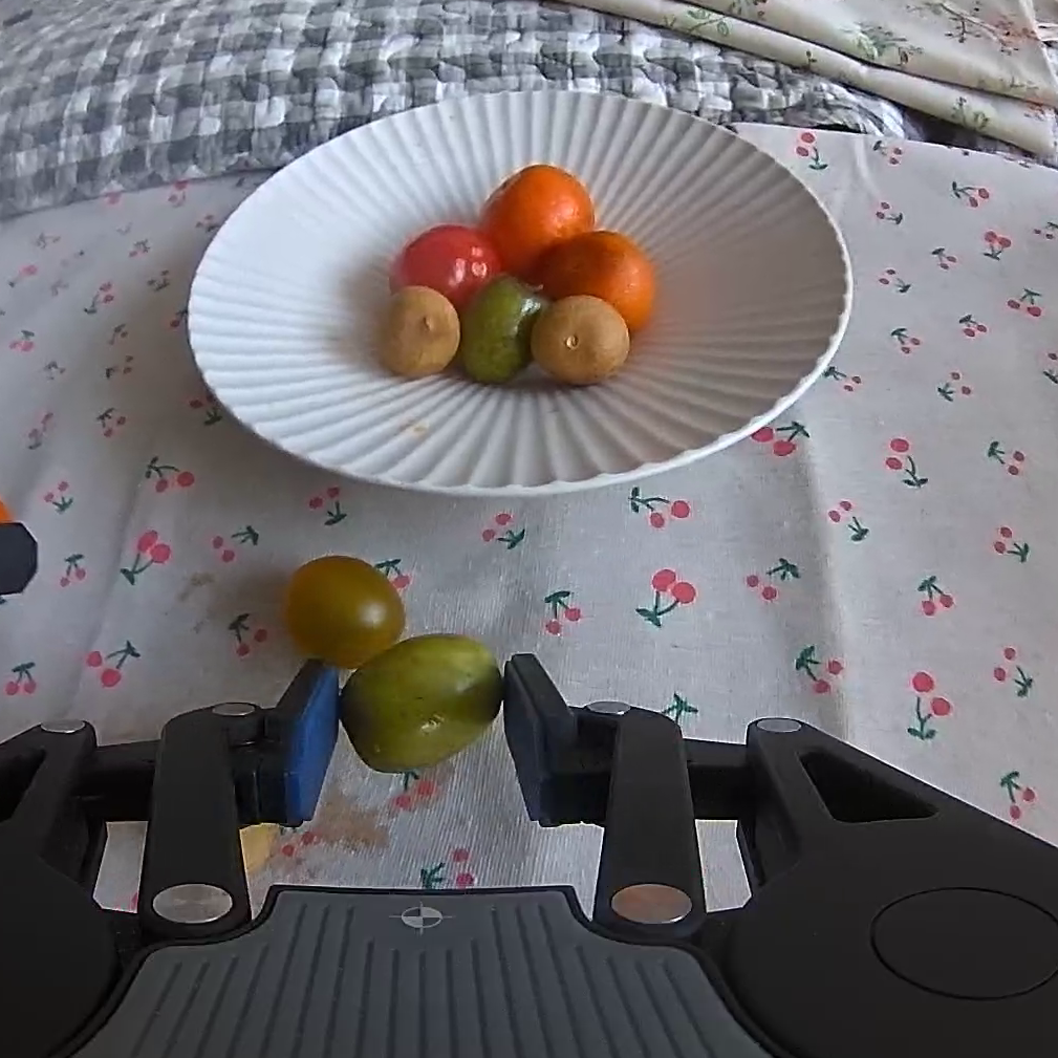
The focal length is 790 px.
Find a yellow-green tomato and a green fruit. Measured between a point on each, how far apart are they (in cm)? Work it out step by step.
Yellow-green tomato: at (344, 611), depth ≈ 18.9 cm
Green fruit: at (419, 702), depth ≈ 12.8 cm
Offset in the image plane ≈ 2.0 cm
Depth offset = 18.9 − 12.8 = 6.1 cm
Straight-line distance = √(offset in the image plane² + depth offset²) = √(2.0² + 6.1²) = 6.4 cm
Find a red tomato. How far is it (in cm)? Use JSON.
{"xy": [454, 261], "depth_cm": 24.8}
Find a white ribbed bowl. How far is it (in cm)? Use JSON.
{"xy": [751, 261], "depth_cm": 23.7}
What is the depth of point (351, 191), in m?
0.294
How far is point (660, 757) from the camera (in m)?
0.082
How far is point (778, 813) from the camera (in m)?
0.070
